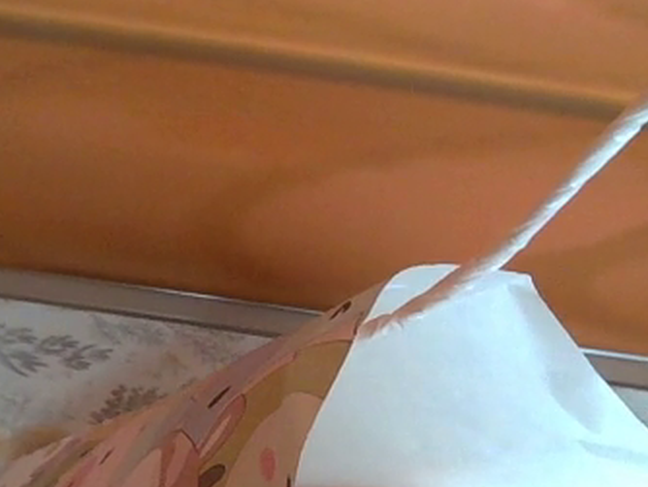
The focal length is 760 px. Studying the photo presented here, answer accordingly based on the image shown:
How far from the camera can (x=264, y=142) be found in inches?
18.18

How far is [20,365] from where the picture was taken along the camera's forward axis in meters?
0.460

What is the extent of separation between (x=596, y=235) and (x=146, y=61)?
1.001 feet

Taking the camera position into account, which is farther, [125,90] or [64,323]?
[64,323]

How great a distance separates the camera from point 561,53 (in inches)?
16.62

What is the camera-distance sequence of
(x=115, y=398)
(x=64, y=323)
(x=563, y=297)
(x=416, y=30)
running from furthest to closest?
(x=563, y=297) → (x=64, y=323) → (x=115, y=398) → (x=416, y=30)

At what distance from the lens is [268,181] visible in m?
0.483

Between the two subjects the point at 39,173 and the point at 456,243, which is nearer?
the point at 39,173

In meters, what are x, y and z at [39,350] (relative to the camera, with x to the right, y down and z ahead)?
(-0.183, 0.068, 0.471)

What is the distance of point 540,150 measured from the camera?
46.5 cm

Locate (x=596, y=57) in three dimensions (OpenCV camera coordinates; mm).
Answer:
(144, -98, 423)

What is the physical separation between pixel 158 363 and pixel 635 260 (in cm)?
32.6

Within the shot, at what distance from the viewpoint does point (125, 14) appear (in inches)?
15.90

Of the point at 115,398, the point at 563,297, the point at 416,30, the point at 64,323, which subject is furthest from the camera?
the point at 563,297

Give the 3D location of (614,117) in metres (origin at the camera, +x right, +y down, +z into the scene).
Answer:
(0.164, -0.070, 0.449)

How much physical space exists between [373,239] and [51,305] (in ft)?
0.726

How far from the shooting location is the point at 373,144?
463 mm

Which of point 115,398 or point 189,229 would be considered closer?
point 115,398

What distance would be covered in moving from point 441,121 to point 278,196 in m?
0.112

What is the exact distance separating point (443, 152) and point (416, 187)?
0.097 feet

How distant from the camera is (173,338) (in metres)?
0.496

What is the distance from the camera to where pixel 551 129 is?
45.5cm

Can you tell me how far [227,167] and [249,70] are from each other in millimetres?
70
